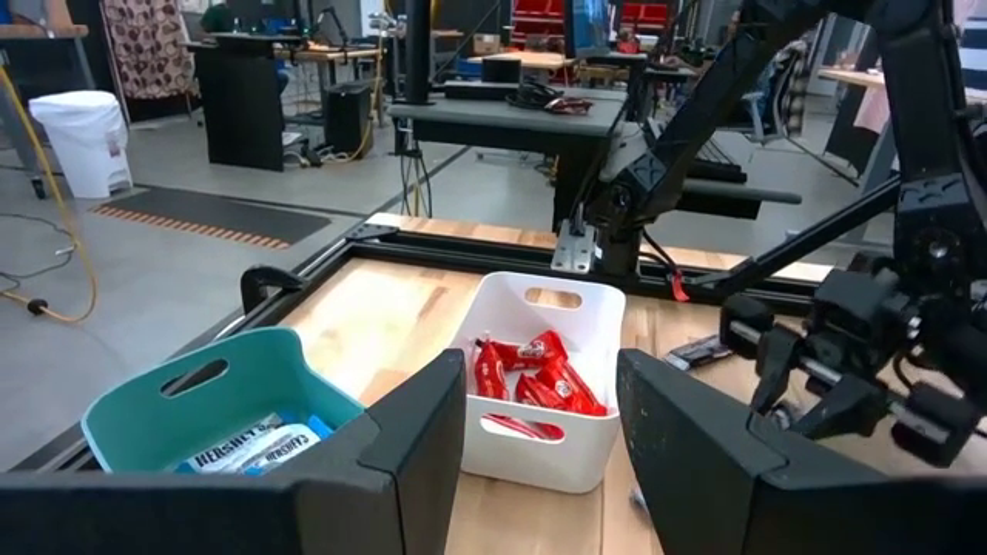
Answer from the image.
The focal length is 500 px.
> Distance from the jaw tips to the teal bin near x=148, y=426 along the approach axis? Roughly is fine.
19 cm
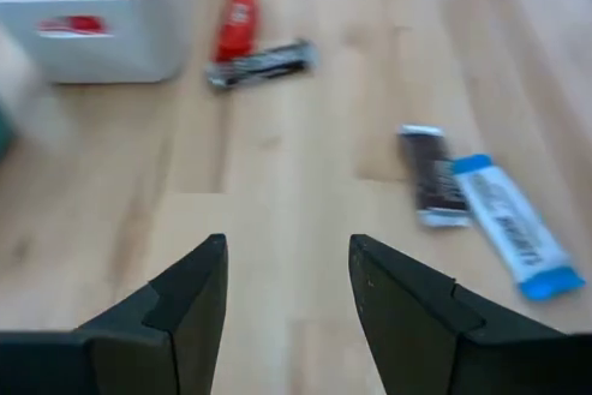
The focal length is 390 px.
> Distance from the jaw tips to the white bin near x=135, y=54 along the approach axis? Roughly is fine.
21 cm
